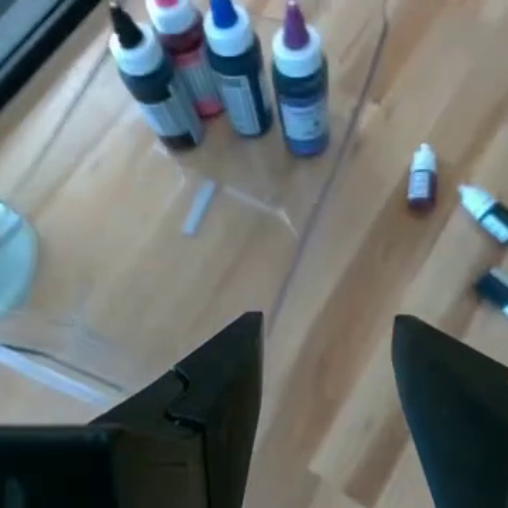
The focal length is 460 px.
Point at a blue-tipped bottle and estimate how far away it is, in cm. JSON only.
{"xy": [232, 41], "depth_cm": 27.2}
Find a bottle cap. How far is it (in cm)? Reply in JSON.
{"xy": [298, 57], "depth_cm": 25.8}
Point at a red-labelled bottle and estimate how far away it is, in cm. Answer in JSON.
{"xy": [179, 43], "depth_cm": 29.4}
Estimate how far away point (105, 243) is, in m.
0.341
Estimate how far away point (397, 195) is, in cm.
33.5
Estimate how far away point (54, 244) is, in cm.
34.4
